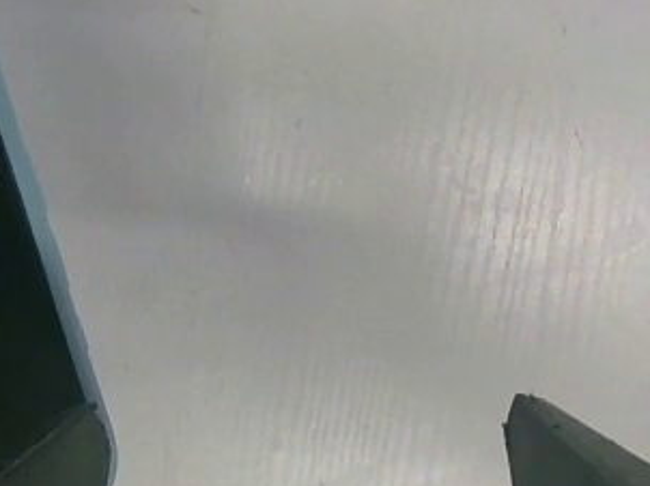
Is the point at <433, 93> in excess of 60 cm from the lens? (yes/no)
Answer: no
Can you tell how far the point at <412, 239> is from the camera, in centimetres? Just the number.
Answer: 28
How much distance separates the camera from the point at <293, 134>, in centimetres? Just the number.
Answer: 28
